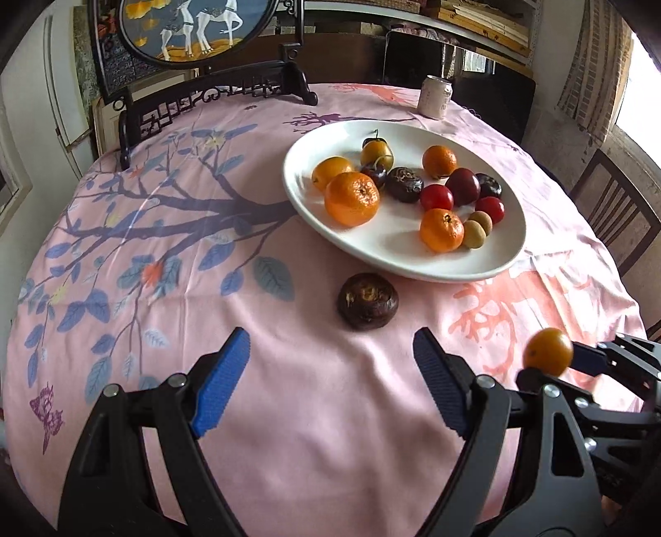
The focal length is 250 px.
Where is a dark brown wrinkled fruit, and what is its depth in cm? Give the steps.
Location: (367, 300)
Edges: (345, 281), (387, 323)
Size in the image = √((387 - 345)² + (323 - 281)²) = 59 px
True size ≈ 3.9 cm
Depth = focal length × true size / size in the image = 250 × 3.9 / 59 = 16.5 cm
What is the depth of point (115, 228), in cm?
21.4
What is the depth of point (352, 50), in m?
0.831
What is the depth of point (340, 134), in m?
0.283
